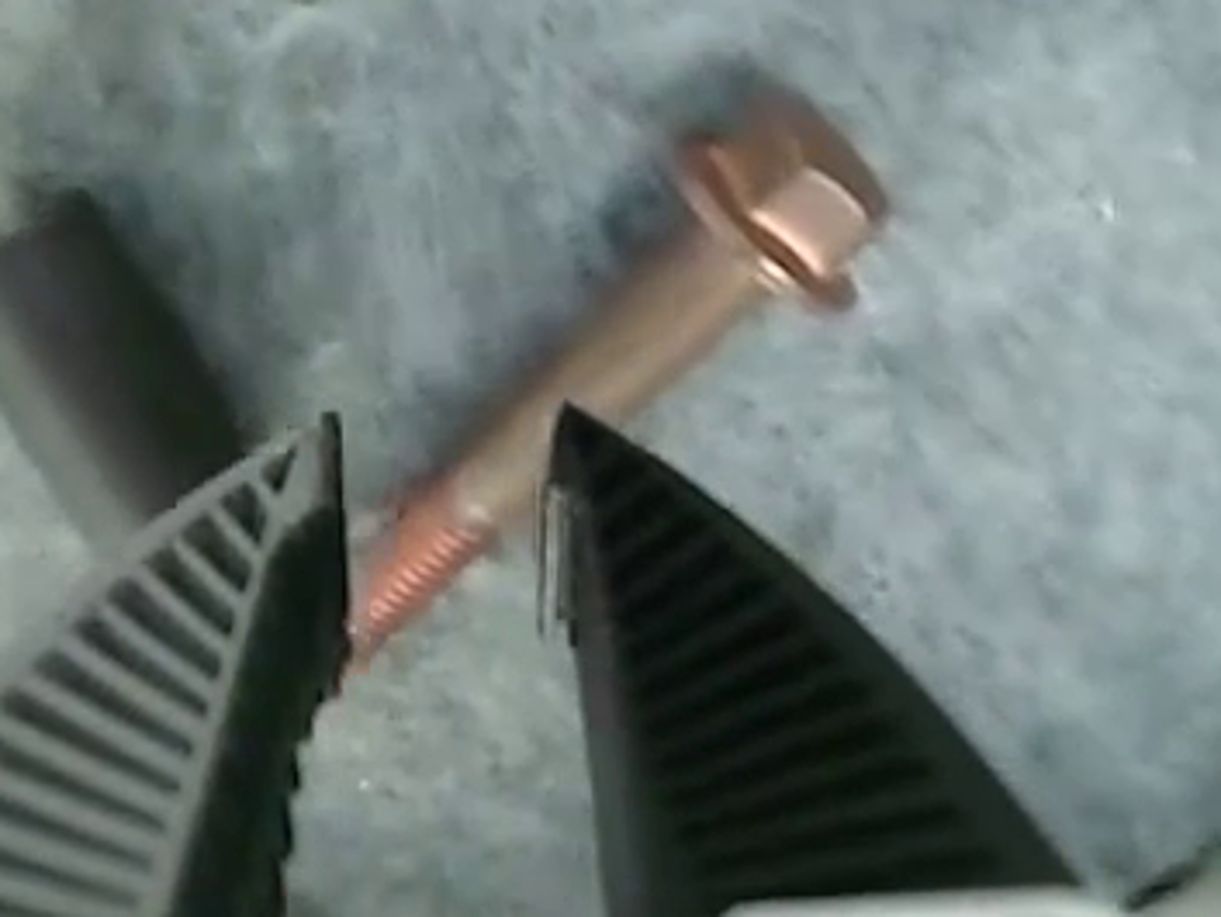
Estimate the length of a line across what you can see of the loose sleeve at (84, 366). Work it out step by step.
Real size ≈ 2.0 cm
Edges: (5, 418), (174, 308)
Size in the image = √((174 − 5)² + (418 − 308)²) = 202 px
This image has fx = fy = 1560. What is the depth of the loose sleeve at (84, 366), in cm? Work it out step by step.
Depth = focal length × real size / size in the image = 1560 × 2.0 / 202 = 15.4 cm
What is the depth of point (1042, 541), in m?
0.150
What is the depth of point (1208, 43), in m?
0.137
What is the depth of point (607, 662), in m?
0.103
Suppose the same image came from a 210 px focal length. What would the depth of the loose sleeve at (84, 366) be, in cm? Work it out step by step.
Depth = focal length × real size / size in the image = 210 × 2.0 / 202 = 2.1 cm
